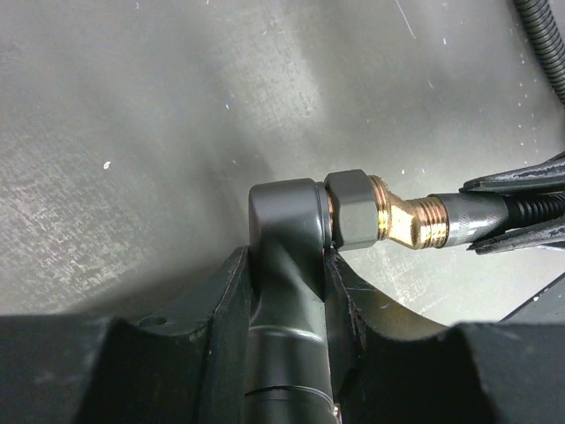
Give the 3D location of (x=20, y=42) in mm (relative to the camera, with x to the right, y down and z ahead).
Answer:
(-106, -68, 136)

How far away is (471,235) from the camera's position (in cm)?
13.2

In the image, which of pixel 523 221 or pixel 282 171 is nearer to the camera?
pixel 523 221

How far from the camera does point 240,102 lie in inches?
6.79

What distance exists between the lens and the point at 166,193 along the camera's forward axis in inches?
6.88

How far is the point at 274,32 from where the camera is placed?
0.17 meters

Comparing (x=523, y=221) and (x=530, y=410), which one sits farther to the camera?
(x=523, y=221)

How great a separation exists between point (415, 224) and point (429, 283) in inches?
6.08

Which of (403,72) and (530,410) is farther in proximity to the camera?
(403,72)

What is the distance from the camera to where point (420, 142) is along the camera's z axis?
217mm

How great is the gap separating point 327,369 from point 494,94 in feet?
0.66

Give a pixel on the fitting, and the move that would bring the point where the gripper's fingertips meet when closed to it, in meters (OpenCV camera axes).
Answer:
[287, 266], offset (-0.001, 0.001, -0.018)

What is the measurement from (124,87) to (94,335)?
0.466ft

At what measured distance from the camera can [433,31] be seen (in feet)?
0.64

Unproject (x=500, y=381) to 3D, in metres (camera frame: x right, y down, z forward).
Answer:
(0.019, 0.015, 0.030)

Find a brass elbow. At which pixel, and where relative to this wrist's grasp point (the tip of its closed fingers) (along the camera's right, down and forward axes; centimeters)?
(402,216), offset (4.2, -1.8, -2.0)

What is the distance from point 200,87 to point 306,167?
70 millimetres

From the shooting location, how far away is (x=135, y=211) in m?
0.17

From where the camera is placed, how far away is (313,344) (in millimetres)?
153
